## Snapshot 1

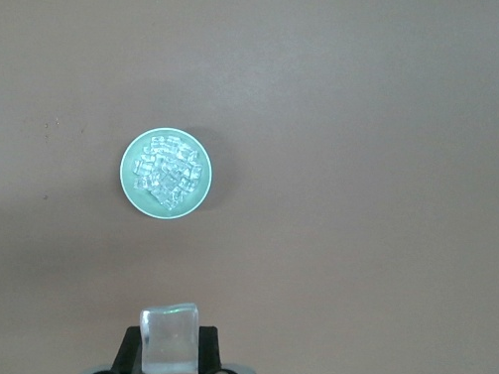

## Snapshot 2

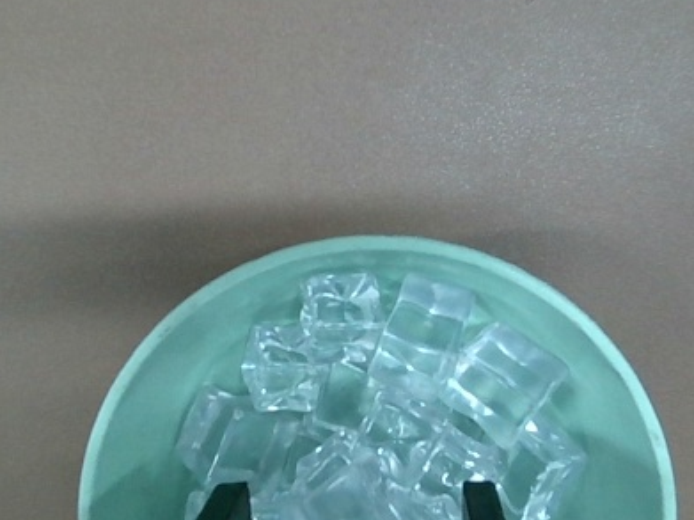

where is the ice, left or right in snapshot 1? left
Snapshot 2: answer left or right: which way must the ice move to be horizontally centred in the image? left
